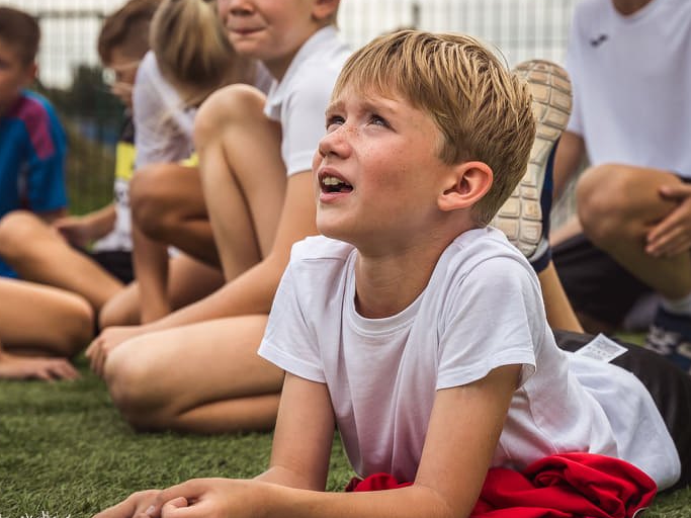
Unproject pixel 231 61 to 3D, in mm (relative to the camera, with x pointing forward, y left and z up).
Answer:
(3347, 378, 653)

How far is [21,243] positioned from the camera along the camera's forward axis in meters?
4.22

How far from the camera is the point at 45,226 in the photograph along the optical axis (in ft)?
14.2

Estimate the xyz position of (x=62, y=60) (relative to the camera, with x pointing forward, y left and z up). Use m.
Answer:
(7.75, 2.17, 1.52)

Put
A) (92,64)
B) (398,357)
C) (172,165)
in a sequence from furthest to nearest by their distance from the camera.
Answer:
(92,64) → (172,165) → (398,357)

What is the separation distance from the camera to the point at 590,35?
3677 mm

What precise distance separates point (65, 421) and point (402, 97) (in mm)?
1508

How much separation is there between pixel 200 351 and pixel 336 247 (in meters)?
0.86

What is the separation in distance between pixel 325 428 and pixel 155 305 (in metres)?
1.86

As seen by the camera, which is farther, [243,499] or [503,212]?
[503,212]

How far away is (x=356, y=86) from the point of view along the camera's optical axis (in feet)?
5.04

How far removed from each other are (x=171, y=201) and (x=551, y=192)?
1260 millimetres

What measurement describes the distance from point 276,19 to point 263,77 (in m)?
0.69

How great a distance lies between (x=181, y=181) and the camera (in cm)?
324

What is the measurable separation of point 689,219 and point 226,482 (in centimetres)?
219

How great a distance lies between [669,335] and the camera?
11.0ft

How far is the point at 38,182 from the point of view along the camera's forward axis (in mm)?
4448

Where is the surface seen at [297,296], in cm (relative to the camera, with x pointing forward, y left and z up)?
(166, 8, -6)

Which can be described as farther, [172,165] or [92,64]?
[92,64]

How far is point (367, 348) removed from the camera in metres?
1.58

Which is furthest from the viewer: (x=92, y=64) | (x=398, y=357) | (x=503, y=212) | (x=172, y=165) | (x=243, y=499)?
(x=92, y=64)

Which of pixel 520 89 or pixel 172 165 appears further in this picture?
pixel 172 165

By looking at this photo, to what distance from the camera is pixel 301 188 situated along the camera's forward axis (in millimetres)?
2365
